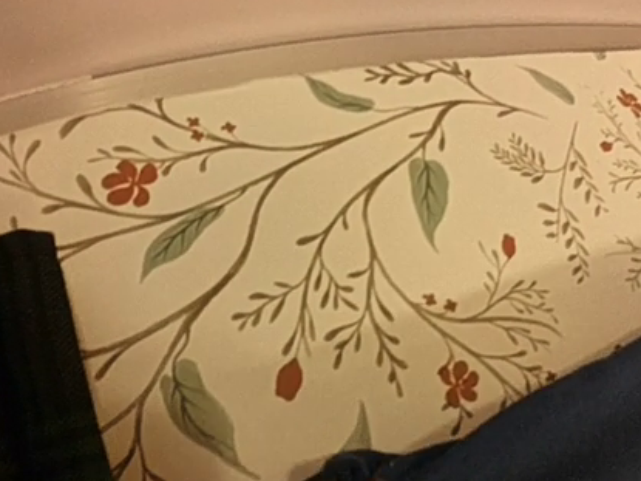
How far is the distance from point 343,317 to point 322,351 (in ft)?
0.039

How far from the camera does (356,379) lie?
0.137 meters

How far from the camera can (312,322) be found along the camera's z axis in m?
0.141

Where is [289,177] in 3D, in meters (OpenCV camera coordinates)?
(-0.009, -0.019, 0.159)

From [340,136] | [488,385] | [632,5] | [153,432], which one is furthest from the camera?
[632,5]

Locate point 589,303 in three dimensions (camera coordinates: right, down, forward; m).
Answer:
(0.095, 0.023, 0.168)

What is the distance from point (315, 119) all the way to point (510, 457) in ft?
0.394

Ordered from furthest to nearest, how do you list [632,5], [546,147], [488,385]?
[632,5], [546,147], [488,385]

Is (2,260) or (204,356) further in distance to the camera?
(204,356)

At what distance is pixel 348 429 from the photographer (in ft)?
0.427

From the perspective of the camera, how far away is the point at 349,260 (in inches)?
5.97

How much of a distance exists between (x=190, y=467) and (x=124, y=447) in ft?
0.055

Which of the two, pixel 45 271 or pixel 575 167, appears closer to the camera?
pixel 45 271

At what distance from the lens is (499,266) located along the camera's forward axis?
16.4 centimetres

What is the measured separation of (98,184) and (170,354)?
0.053 meters

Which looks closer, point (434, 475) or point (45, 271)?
point (45, 271)

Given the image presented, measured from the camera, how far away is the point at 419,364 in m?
0.143

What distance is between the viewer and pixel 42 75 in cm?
16.1

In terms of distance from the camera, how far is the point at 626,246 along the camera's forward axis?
0.186 m

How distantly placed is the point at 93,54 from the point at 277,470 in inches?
5.72

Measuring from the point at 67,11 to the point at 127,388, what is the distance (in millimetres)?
115

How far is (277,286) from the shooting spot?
0.142 m

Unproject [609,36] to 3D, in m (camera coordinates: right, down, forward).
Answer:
(0.171, -0.122, 0.265)
